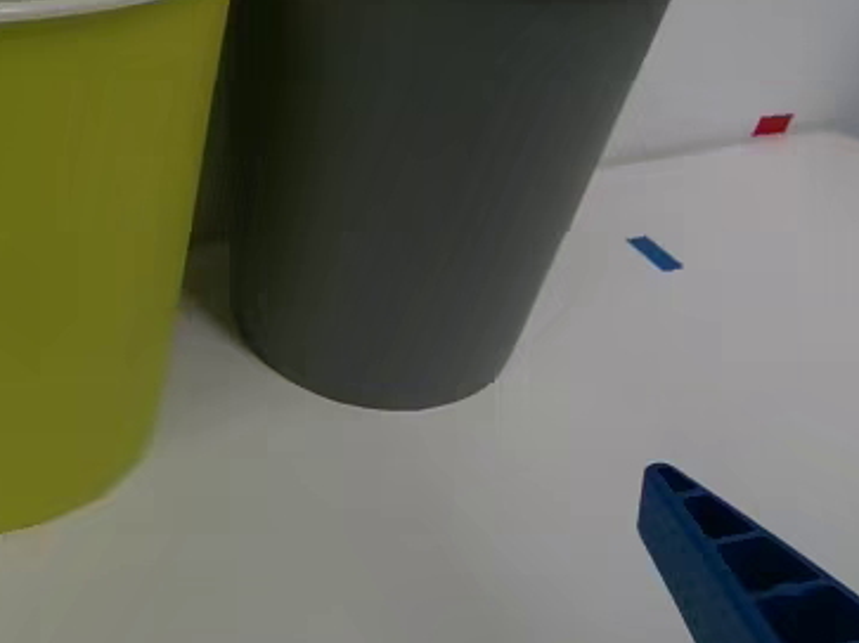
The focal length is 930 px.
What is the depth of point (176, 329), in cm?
49.5
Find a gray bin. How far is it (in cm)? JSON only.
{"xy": [412, 98], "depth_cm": 35.4}
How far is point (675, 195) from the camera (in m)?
0.685
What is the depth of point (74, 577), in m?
0.361
